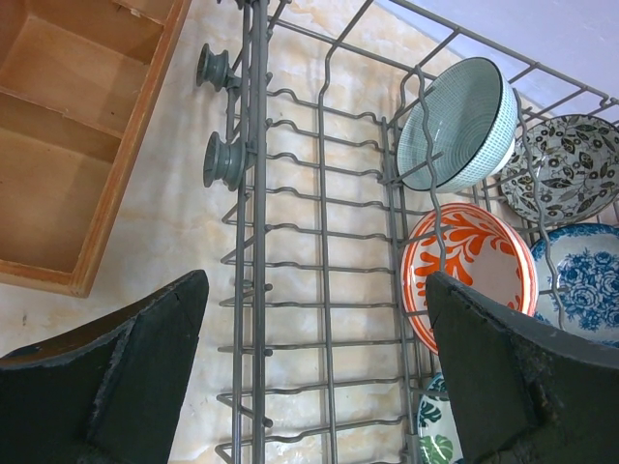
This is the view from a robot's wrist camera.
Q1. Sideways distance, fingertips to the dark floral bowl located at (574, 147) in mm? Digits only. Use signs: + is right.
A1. 285

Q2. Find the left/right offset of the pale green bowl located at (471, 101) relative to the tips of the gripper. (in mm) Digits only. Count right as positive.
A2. 130

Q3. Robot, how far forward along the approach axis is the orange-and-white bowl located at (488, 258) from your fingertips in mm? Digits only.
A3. 94

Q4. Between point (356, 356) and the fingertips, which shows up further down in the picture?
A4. point (356, 356)

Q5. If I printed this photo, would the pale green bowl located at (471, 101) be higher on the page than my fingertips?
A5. yes

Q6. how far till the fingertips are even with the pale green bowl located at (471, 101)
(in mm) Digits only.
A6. 208

